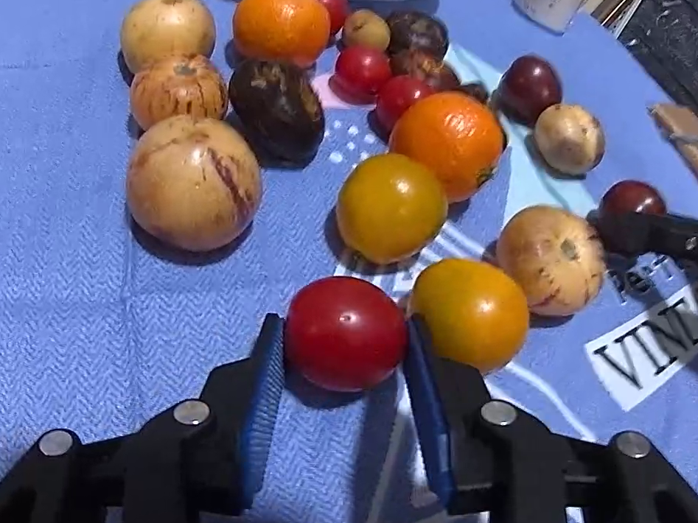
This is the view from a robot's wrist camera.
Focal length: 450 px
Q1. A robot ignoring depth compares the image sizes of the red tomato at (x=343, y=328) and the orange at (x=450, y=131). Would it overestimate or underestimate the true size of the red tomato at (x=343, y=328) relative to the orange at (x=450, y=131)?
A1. overestimate

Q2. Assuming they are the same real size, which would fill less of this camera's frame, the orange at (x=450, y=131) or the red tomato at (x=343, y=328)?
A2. the orange

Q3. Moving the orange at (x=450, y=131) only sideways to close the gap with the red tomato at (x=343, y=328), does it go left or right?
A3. left

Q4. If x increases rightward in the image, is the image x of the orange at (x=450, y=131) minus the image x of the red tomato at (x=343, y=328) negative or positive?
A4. positive

